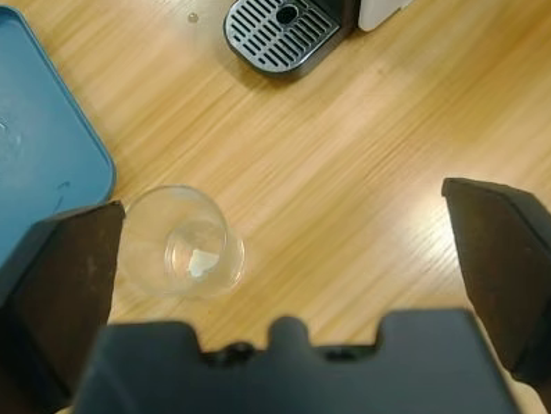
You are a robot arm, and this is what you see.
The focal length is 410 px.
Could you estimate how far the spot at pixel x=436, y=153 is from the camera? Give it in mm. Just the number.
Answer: 341
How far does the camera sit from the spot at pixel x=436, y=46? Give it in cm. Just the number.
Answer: 36.6
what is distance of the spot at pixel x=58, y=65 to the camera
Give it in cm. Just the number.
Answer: 39.8
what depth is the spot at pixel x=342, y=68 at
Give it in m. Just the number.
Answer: 0.369
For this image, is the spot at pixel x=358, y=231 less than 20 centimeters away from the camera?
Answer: no
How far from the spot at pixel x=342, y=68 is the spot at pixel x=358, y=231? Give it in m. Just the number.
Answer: 0.146
